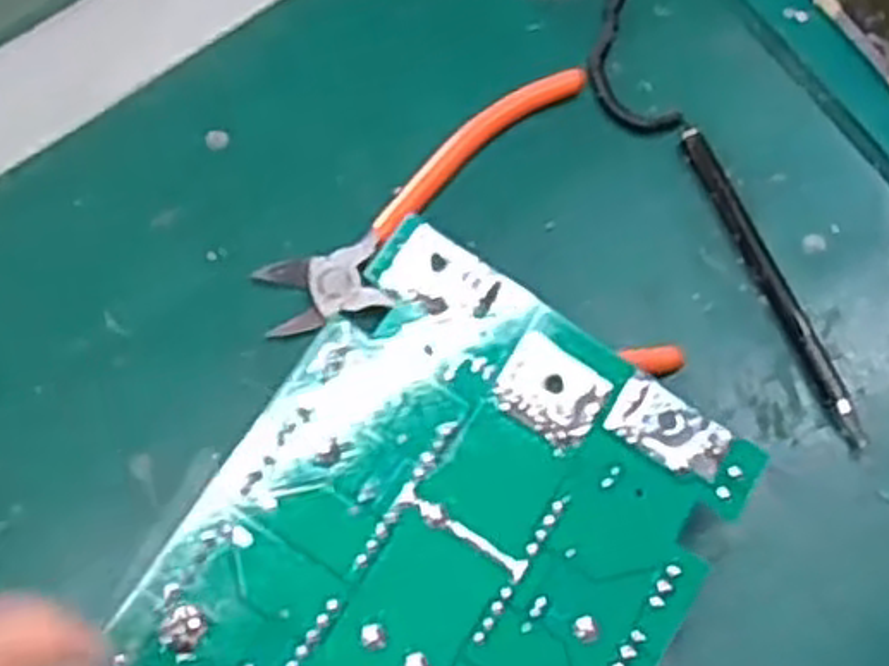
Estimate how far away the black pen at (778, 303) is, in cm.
42.5
